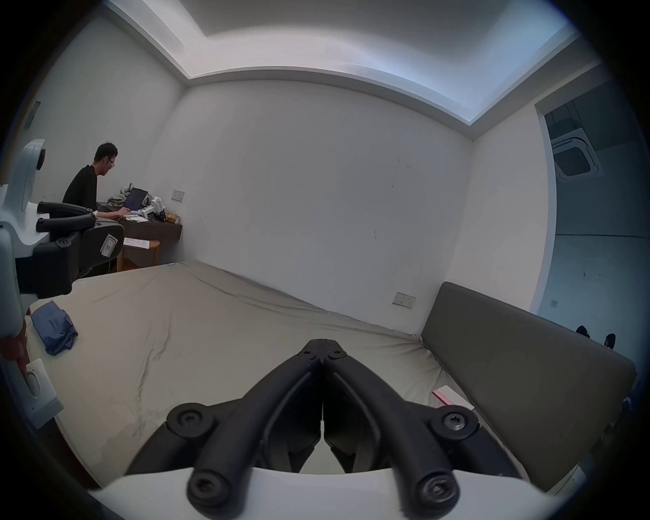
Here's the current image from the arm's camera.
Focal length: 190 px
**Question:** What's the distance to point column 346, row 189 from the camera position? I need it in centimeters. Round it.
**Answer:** The z-distance from the camera to point column 346, row 189 is 134 cm.

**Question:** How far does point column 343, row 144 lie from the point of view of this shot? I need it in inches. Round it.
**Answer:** The z-distance from the camera to point column 343, row 144 is 51 in.

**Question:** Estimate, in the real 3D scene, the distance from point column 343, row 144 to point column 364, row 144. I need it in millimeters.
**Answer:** The distance from point column 343, row 144 to point column 364, row 144 is 169 mm.

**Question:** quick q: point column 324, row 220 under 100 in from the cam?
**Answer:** Yes

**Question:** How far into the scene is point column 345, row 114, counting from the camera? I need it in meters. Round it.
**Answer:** The z-distance from the camera to point column 345, row 114 is 1.28 m.

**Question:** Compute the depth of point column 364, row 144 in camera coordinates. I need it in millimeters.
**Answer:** From the viewpoint of this photo, point column 364, row 144 is 1299 mm away.

